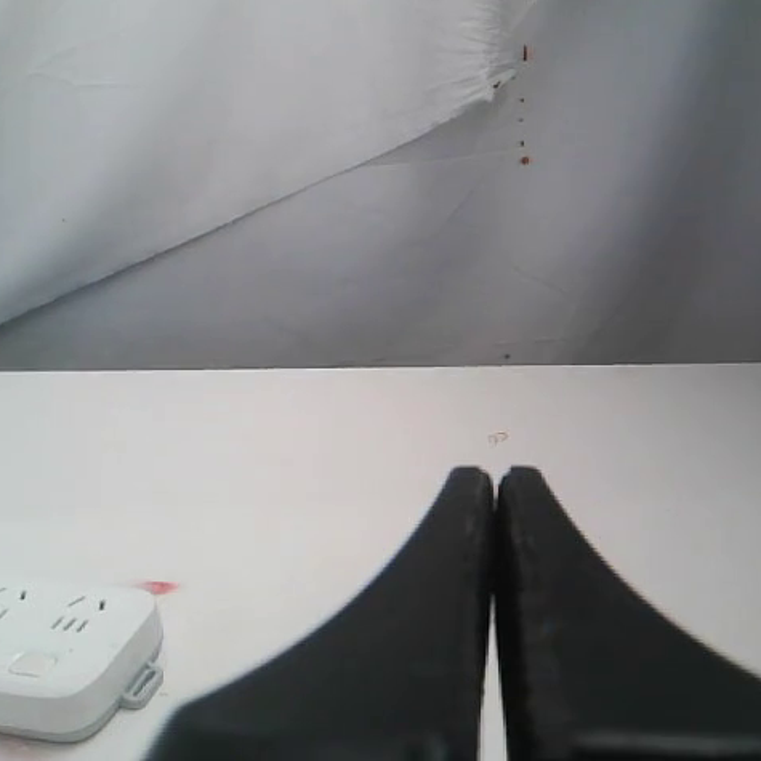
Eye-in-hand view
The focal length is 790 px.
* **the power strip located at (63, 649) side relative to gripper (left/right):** Left
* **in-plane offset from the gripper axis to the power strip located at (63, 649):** Left 0.19 m / down 0.18 m
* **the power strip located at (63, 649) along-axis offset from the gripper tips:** 0.19 m
